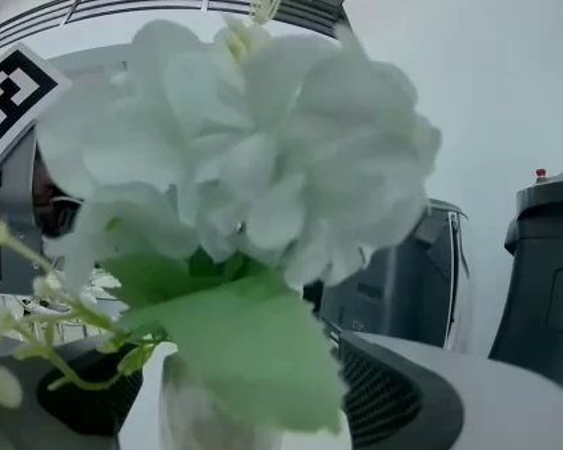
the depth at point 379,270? 74.9 centimeters
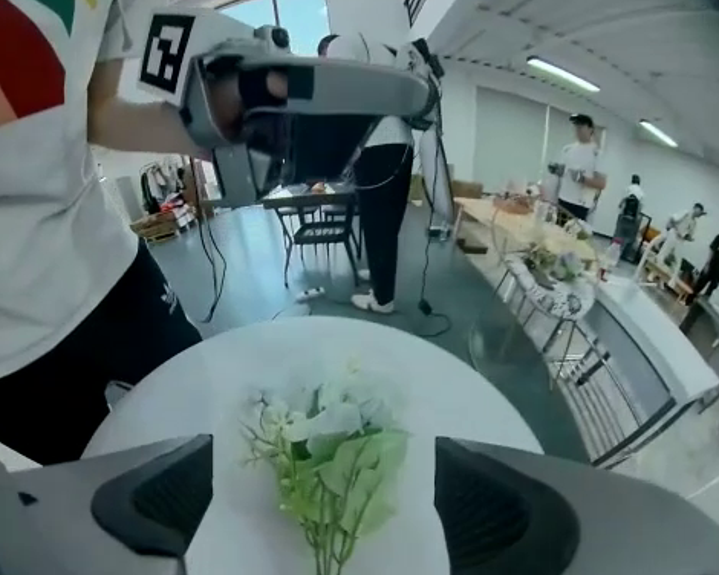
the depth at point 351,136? 15.0 centimeters
